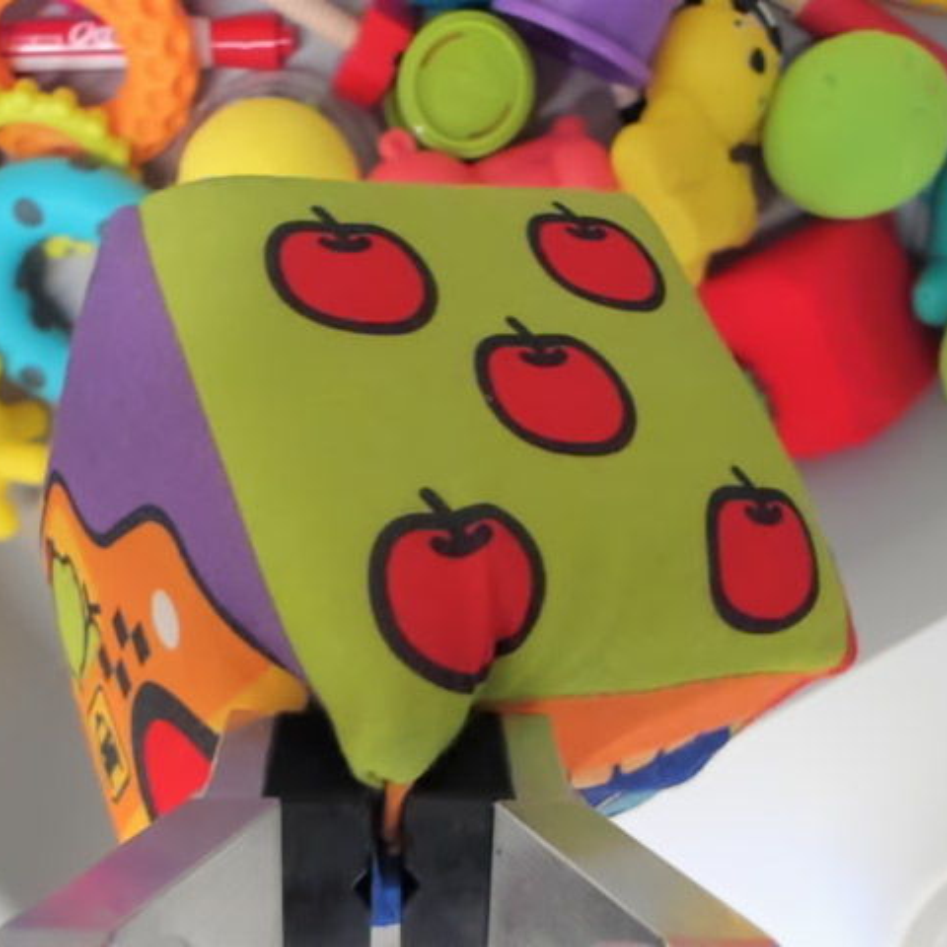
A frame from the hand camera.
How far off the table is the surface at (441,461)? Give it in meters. around 0.269 m
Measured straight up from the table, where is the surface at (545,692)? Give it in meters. around 0.284 m
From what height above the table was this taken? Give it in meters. around 0.373 m
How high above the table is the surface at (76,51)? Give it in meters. around 0.000 m
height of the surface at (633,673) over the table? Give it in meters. around 0.281 m
